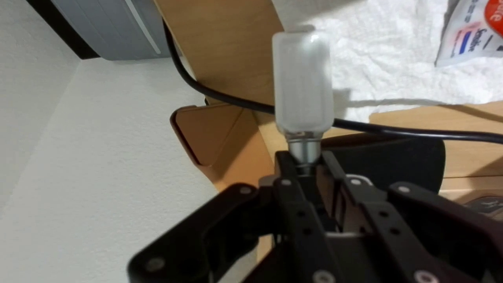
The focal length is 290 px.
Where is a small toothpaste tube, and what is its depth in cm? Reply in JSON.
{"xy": [477, 31], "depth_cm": 17.1}
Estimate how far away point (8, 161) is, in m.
0.836
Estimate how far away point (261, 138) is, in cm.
28.7
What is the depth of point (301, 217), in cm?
9.5
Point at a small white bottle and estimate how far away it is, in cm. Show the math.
Location: (303, 83)
Opposite edges: (301, 28), (306, 164)
Size in the image = √((306 − 301)² + (164 − 28)²) = 136 px
Real size ≈ 7.1 cm
Depth = focal length × real size / size in the image = 290 × 7.1 / 136 = 15.1 cm
